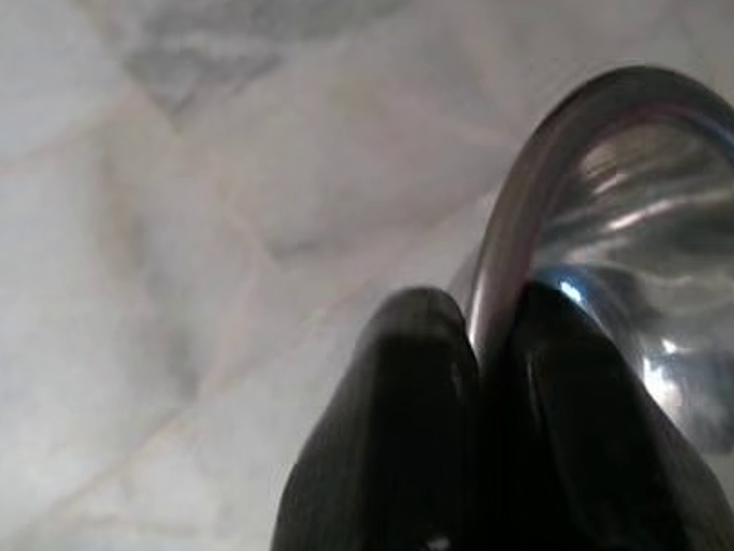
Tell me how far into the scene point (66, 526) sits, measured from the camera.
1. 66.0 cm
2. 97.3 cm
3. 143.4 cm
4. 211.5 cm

1. 66.0 cm

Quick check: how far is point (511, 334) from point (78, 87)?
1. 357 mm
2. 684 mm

2. 684 mm

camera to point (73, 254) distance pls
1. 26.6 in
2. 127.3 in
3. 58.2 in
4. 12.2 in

1. 26.6 in

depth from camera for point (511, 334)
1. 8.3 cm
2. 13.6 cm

1. 8.3 cm

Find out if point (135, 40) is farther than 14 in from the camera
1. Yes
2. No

1. Yes

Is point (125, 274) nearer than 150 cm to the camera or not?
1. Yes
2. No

1. Yes

